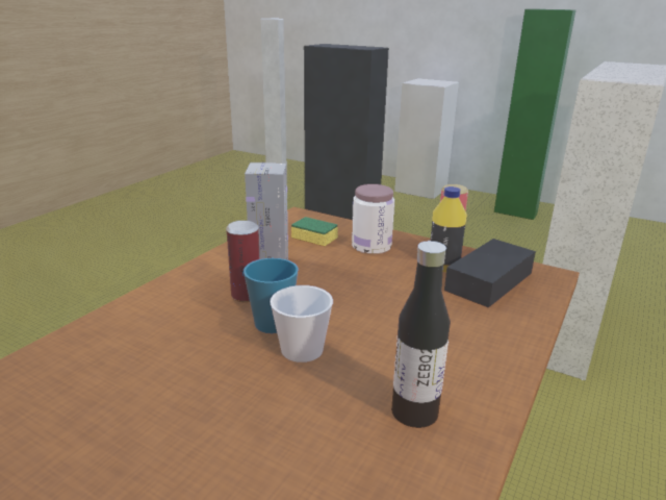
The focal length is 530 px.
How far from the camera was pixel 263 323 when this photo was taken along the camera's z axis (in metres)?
0.829

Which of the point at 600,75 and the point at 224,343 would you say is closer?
the point at 224,343

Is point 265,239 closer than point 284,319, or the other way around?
point 284,319

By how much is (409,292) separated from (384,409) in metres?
0.316

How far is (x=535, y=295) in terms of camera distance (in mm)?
962

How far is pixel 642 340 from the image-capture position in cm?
232.1

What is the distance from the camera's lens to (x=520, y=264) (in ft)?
3.198

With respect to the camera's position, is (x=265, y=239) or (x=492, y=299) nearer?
(x=492, y=299)

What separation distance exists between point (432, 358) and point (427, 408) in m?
0.074

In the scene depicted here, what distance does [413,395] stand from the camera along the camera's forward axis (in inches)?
25.09

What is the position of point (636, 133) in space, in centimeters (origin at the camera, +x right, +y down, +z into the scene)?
(95.4, -36.5, 167.9)

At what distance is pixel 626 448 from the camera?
5.742 ft

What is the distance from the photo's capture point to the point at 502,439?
0.642 meters

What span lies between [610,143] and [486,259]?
40.68 inches

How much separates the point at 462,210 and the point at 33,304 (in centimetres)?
225.4

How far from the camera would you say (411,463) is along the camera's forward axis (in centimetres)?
60.7

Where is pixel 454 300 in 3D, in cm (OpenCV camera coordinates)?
(21.3, 8.9, 94.0)
